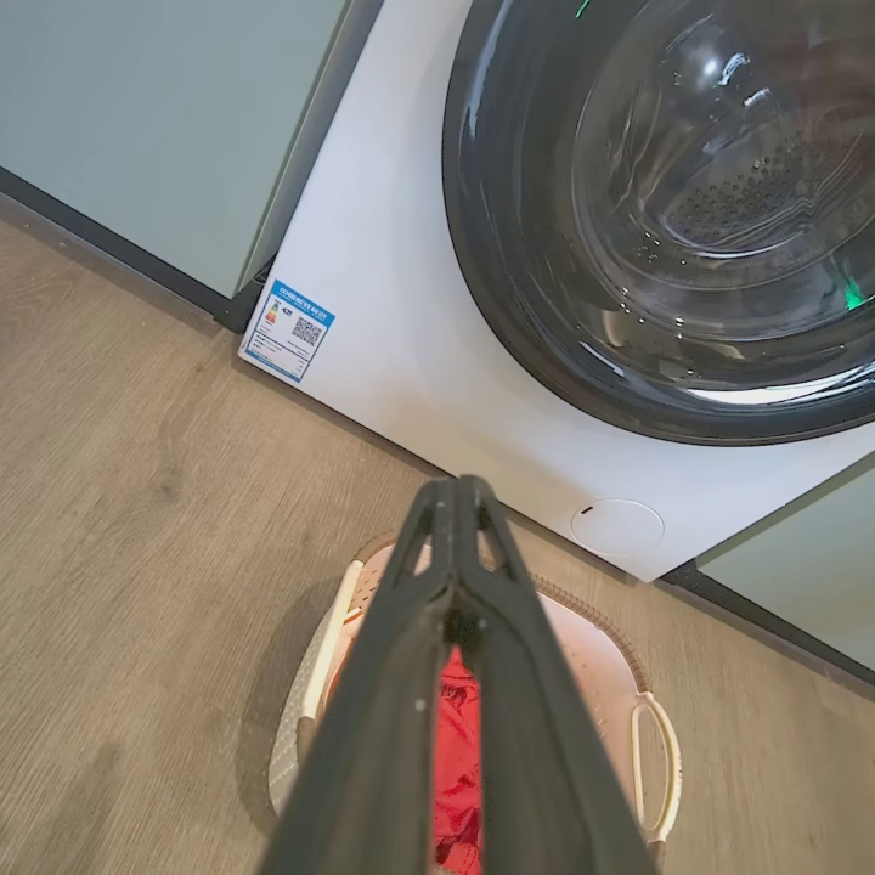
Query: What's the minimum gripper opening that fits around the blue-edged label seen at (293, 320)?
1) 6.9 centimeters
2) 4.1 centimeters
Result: 1
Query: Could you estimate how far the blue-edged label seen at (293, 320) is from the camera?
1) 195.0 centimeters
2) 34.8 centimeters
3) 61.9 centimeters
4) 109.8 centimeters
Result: 3
